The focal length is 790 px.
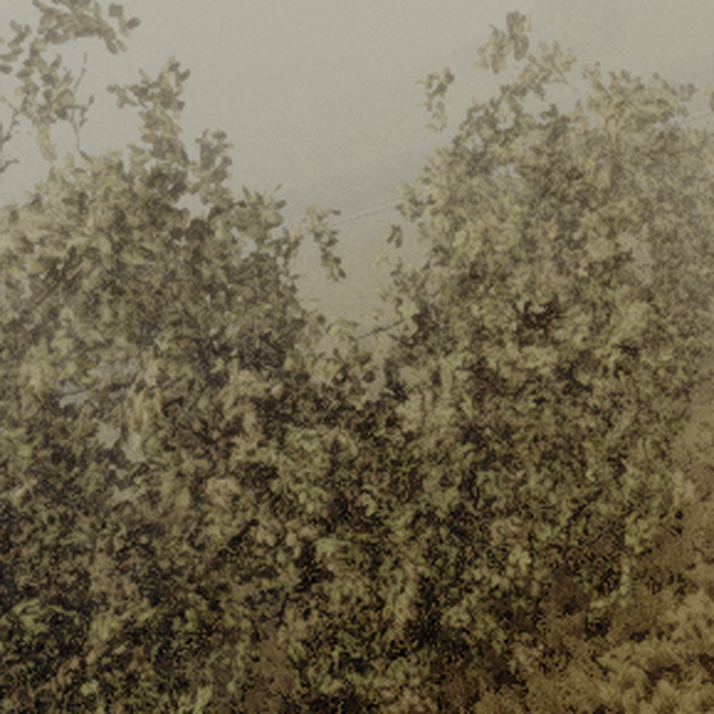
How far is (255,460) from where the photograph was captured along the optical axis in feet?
25.2

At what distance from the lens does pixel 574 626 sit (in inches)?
340

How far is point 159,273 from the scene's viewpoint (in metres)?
7.75

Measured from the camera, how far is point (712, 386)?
34.0 feet

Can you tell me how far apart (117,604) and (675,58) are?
27.8 m

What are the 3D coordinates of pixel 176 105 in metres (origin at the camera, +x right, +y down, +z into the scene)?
(-1.77, -2.58, 8.31)

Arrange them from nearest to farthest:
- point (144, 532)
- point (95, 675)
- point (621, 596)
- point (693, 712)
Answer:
point (693, 712) → point (95, 675) → point (621, 596) → point (144, 532)

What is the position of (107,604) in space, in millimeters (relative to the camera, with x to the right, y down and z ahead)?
(-2390, 2433, 8368)

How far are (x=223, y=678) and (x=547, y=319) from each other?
641cm

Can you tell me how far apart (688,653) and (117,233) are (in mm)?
6788

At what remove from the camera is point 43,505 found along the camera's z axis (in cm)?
773

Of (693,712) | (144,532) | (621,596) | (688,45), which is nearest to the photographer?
(693,712)

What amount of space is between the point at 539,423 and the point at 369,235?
59.3 ft

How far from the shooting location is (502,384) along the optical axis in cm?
868

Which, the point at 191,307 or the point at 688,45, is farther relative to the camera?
the point at 688,45

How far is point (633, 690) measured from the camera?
7.49 metres

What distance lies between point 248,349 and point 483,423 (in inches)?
117

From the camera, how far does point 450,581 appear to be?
26.4 ft

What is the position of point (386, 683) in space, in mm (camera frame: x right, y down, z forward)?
(352, 3208, 7955)

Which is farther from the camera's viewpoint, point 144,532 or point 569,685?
point 144,532

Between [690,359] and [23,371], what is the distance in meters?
6.89

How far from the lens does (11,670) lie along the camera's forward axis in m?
7.65
